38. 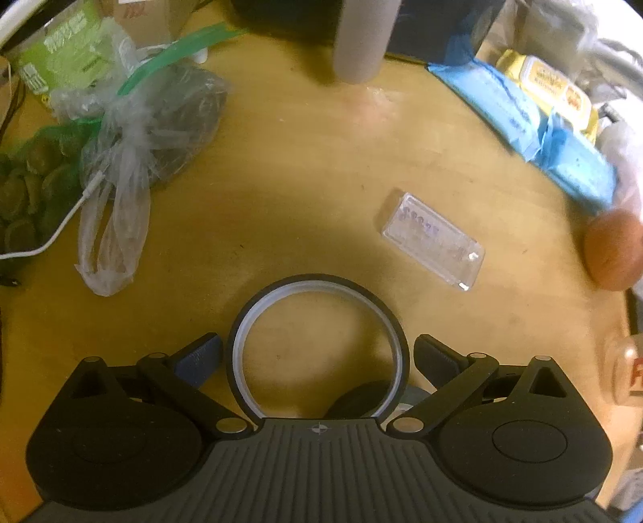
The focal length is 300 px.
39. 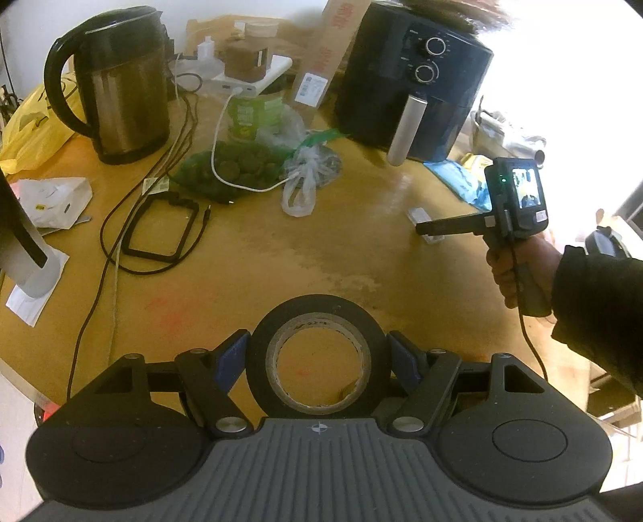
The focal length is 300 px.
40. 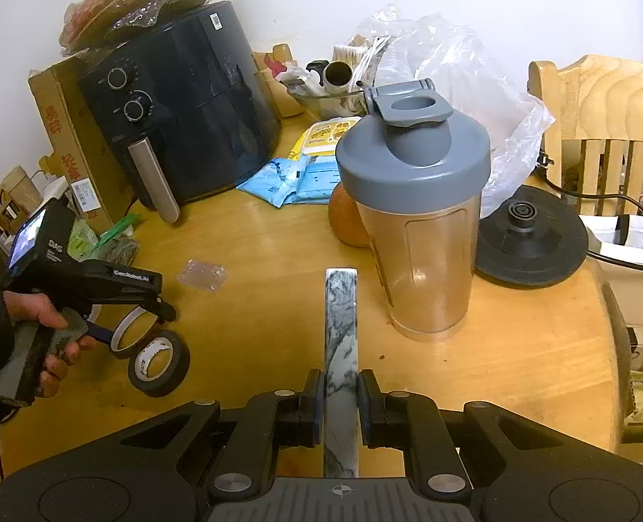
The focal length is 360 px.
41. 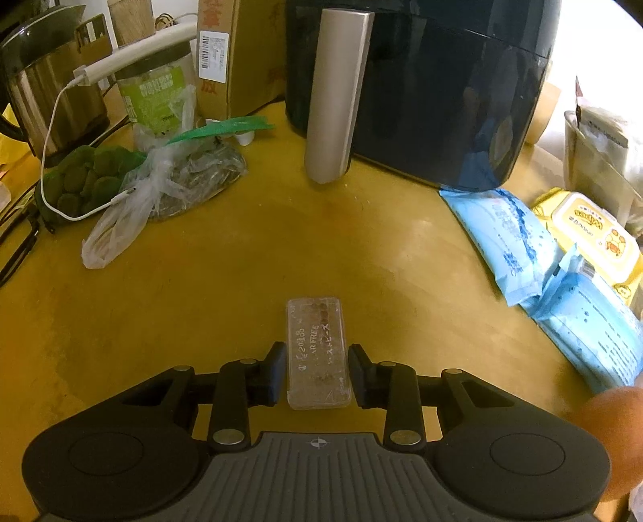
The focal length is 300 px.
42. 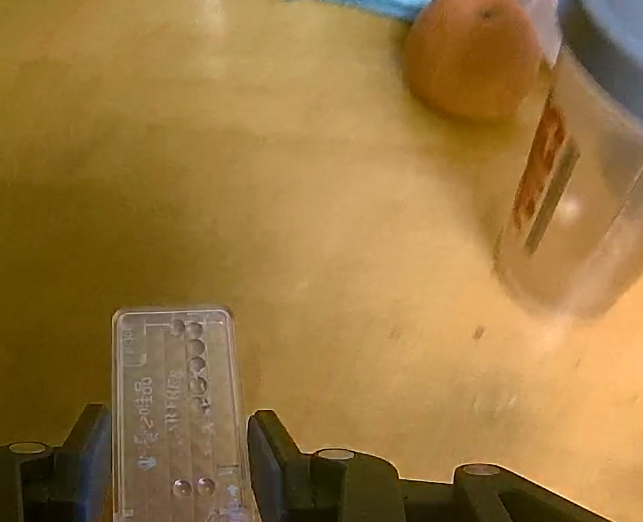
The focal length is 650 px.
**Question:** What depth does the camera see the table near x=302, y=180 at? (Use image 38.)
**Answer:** About 182 millimetres.

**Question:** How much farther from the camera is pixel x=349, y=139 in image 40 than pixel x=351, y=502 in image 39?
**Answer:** 170 millimetres.

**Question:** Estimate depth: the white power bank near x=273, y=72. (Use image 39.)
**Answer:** About 395 millimetres.

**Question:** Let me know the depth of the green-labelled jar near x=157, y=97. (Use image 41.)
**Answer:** About 259 millimetres.

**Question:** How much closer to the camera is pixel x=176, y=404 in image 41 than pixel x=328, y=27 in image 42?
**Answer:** 362 millimetres.

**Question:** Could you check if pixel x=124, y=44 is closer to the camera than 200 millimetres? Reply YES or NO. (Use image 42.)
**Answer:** NO.

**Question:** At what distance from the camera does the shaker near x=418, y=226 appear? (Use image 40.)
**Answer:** About 201 millimetres.

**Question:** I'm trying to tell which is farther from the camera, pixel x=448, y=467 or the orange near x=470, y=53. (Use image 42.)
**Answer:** The orange near x=470, y=53.

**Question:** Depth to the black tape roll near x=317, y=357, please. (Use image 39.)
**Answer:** About 316 millimetres.

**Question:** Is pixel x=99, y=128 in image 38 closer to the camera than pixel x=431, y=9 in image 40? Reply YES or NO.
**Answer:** YES.

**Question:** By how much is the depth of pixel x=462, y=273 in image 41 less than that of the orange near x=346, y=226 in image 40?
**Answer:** 167 millimetres.

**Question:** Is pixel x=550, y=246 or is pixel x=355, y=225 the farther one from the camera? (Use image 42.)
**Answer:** Pixel x=355, y=225.

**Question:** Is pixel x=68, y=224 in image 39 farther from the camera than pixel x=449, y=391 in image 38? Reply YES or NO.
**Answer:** YES.

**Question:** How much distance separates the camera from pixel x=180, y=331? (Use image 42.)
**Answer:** About 155 millimetres.

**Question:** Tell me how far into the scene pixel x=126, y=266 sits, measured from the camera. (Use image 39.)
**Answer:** About 326 millimetres.

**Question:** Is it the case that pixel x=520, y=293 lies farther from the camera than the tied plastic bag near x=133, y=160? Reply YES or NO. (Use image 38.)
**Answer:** YES.

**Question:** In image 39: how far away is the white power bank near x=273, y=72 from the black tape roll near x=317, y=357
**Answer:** About 419 millimetres.

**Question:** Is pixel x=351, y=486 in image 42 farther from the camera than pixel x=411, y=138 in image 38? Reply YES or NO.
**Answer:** NO.

